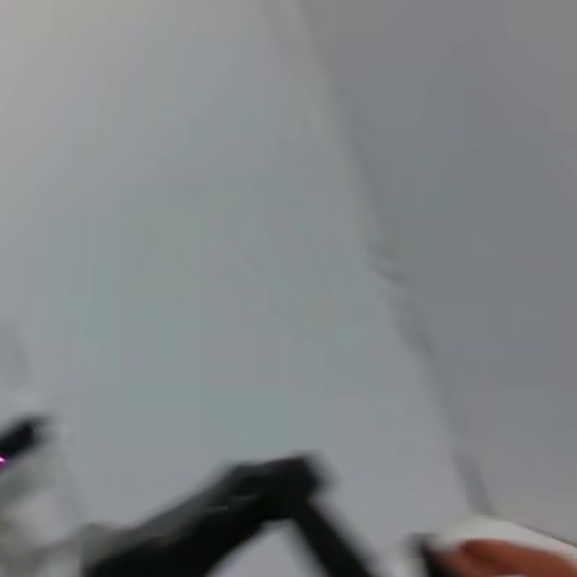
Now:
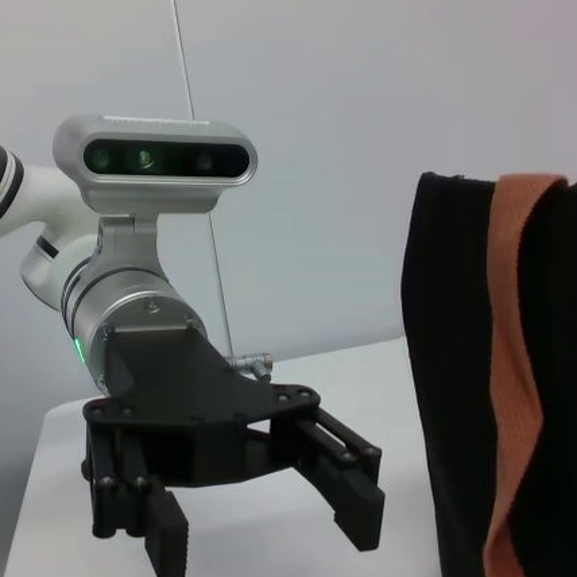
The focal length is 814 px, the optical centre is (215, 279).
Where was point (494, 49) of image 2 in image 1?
[291, 294]
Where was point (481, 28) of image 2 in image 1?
[276, 279]
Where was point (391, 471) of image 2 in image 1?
out of view
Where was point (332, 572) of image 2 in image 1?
out of view
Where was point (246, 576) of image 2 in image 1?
out of view
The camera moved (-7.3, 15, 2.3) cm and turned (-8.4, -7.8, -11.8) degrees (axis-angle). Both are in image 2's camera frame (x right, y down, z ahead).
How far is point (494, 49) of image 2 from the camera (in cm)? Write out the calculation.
Match in image 1: (291, 294)
Lens distortion: small
Corrected for the turn = (291, 294) rotated by (8.4, 7.8, 11.8) degrees = (413, 201)
Disparity in y = 201 - 49 = 152 px
Pixels from centre = 201 - 279 = -78 px
Depth = (focal length * move down - pixels from centre * move ahead) / disparity = (814 * 15 - (-78) * 2.3) / 152 = (12210 - (-179.4)) / 152 = 12389.4 / 152 = 81.5 cm
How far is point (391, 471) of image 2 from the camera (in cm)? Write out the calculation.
Match in image 1: out of view, so can't triangulate
Depth by eye ≈ 53.8 cm
